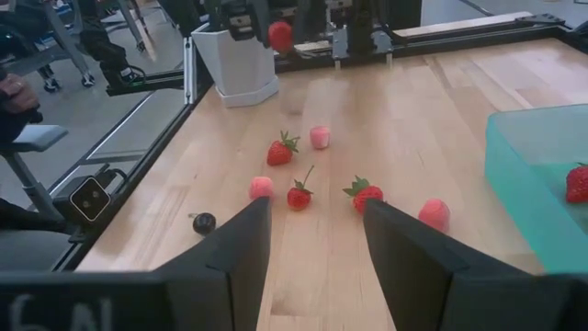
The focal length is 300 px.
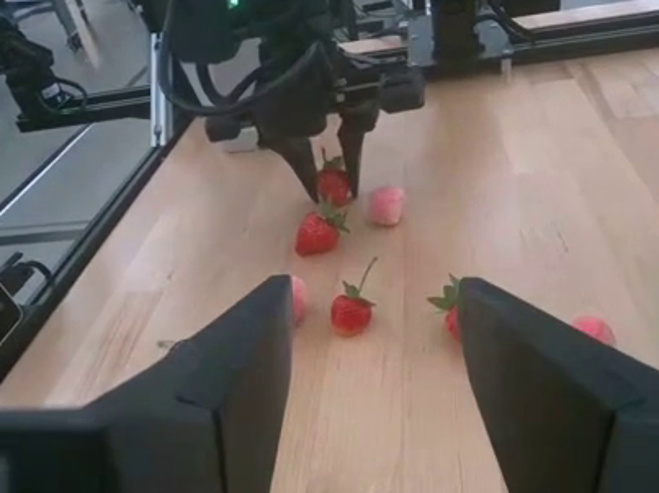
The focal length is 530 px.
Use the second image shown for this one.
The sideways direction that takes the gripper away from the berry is left.
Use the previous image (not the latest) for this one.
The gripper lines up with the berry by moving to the right.
